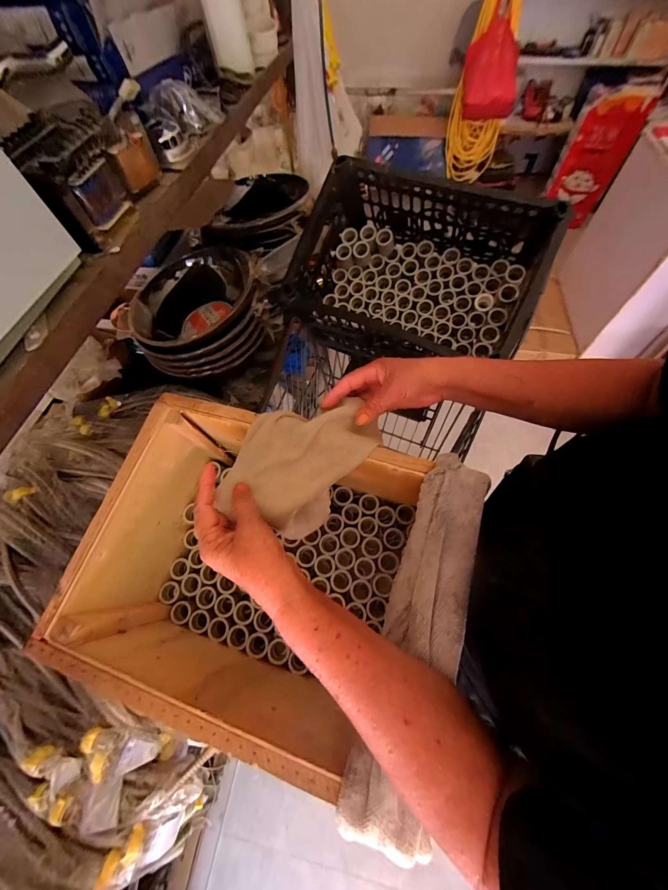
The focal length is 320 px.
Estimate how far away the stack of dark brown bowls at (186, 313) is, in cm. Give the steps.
Edge pixels: (125, 315), (261, 315)
Physical span ≈ 37.0 cm
Span in the image = 261 − 125 = 136 px
Distance from the camera = focal length × physical span / span in the image = 320 × 37.0 / 136 = 87.1 cm
